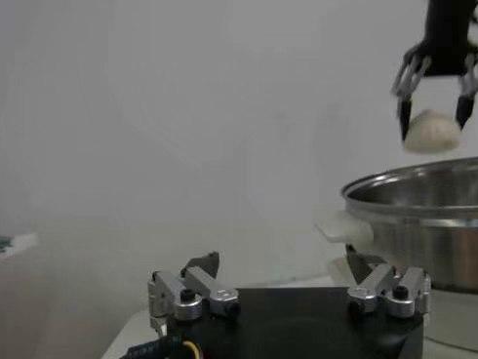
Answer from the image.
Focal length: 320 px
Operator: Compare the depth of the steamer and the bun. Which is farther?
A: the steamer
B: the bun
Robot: B
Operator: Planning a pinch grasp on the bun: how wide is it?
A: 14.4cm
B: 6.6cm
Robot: B
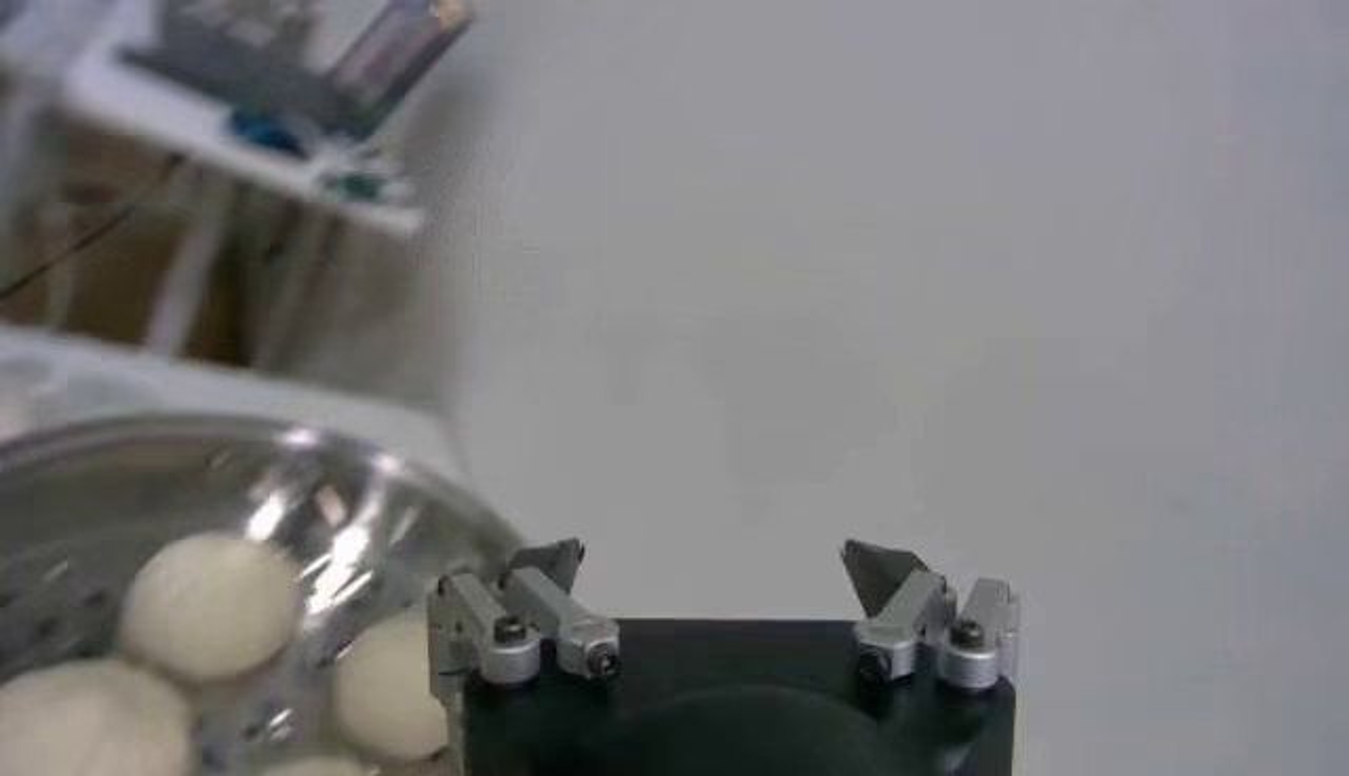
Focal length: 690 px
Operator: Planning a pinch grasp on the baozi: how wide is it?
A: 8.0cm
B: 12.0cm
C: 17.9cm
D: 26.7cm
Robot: A
